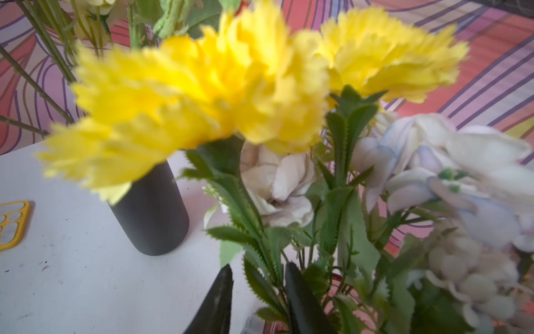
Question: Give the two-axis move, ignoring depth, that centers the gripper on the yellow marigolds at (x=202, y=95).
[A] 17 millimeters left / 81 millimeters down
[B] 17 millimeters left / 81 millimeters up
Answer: [B]

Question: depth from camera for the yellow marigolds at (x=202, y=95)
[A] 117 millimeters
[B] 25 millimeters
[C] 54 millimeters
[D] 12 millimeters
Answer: [C]

